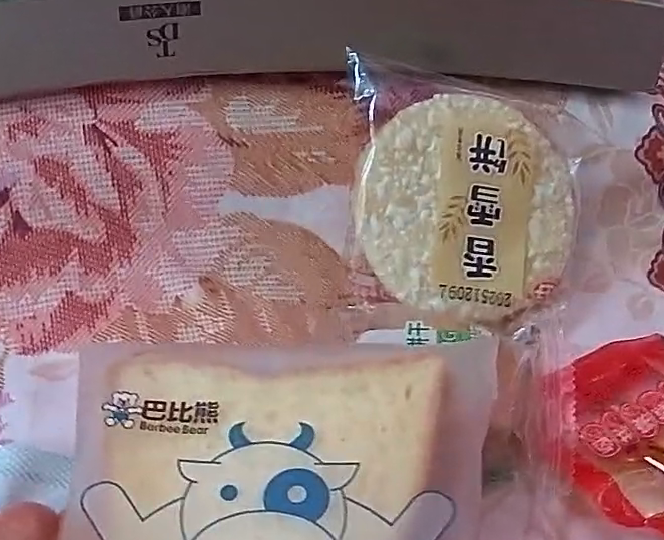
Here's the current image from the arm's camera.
Which would the camera see as farther away: the round rice cracker packet @ x=466, y=204 or point x=113, y=437?
round rice cracker packet @ x=466, y=204

Tell me how far into the scene the grey box @ x=170, y=55 sits, measured from the camera. Measure in centimeters. Just the number.
22.4

How much distance separates the camera from point x=272, y=145, in centimeters? Just the number.
24.1

If I'm looking through this camera, how far away is point x=463, y=205, in centimeters? Just the number.
22.9

the depth at point x=10, y=393, in centimeters? Just the number.
20.1

How far does the camera sit from point x=127, y=268, in centimeters? Just the number.
23.2

Distance from point x=463, y=205 to the grey box @ x=170, y=55, in centimeters? Just the number.
10.0

how far is point x=113, y=437 from the round rice cracker packet @ x=466, y=204 in real life
Measure in centimeters. Just the number.
12.9

